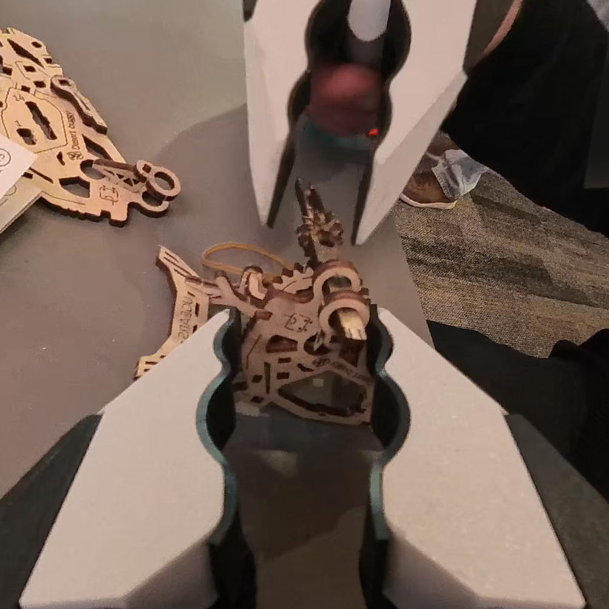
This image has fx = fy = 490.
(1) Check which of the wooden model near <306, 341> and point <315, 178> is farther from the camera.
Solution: point <315, 178>
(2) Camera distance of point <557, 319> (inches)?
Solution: approx. 69.2 inches
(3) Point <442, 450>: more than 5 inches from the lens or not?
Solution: nope
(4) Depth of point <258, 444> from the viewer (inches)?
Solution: approx. 6.6 inches
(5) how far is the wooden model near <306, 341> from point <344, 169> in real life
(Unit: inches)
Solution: approx. 6.7 inches
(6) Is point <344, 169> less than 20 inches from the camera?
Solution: yep
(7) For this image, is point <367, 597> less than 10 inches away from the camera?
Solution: yep
